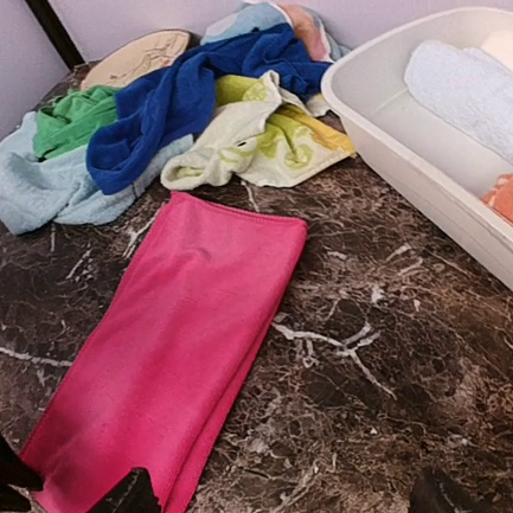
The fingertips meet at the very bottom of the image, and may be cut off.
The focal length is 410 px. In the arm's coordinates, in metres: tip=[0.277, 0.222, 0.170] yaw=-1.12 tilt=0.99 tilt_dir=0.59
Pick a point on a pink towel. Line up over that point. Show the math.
Pink towel: at (145, 397)
Spot straight below the gripper: (337, 495)
Error right in the image: about -0.135 m
Error up in the image: about 0.067 m
Image right, in the arm's axes = (cos(yaw), sin(yaw)) = (cos(-1.12), sin(-1.12)) = (0.436, -0.900)
Image up, in the arm's axes = (-sin(yaw), cos(yaw)) = (0.900, 0.436)
Move = error right * image right + error up * image up = -0.135 * (0.436, -0.900) + 0.067 * (0.900, 0.436) = (0.001, 0.151) m
New position = tip + move = (0.277, 0.222) + (0.001, 0.151) = (0.278, 0.373) m
Length of the move = sqrt(0.001^2 + 0.151^2) = 0.151 m
Lined up to begin with (within 0.02 m)? 0.151 >= 0.02, so no
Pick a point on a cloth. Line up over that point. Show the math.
Cloth: at (158, 113)
Spot straight below the gripper: (337, 495)
Error right in the image: about -0.146 m
Error up in the image: about 0.327 m
Image right, in the arm's axes = (cos(yaw), sin(yaw)) = (cos(-1.12), sin(-1.12)) = (0.436, -0.900)
Image up, in the arm's axes = (-sin(yaw), cos(yaw)) = (0.900, 0.436)
Move = error right * image right + error up * image up = -0.146 * (0.436, -0.900) + 0.327 * (0.900, 0.436) = (0.231, 0.274) m
New position = tip + move = (0.277, 0.222) + (0.231, 0.274) = (0.508, 0.496) m
Length of the move = sqrt(0.231^2 + 0.274^2) = 0.358 m
Lined up to begin with (within 0.02 m)? 0.358 >= 0.02, so no
